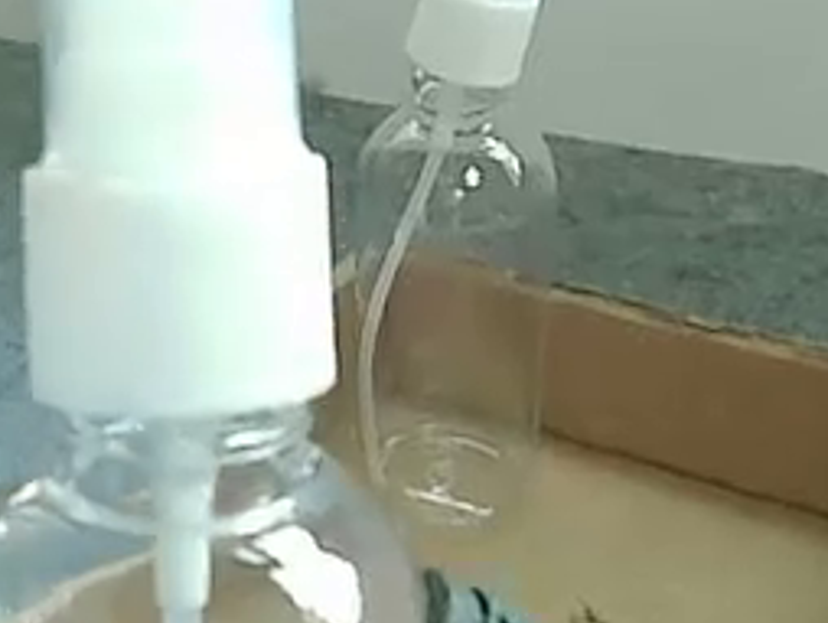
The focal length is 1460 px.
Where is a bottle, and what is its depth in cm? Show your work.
Position in the image: (444, 194)
Opposite edges: (357, 181), (556, 186)
Span in pixels = √((556 − 357)² + (186 − 181)²) = 199 px
Real span ≈ 4.1 cm
Depth = focal length × real span ÷ span in pixels = 1460 × 4.1 ÷ 199 = 30.1 cm
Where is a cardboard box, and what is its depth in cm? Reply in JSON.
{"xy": [764, 530], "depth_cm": 32.8}
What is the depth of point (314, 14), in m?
0.518
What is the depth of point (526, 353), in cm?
32.7
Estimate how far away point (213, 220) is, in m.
0.097
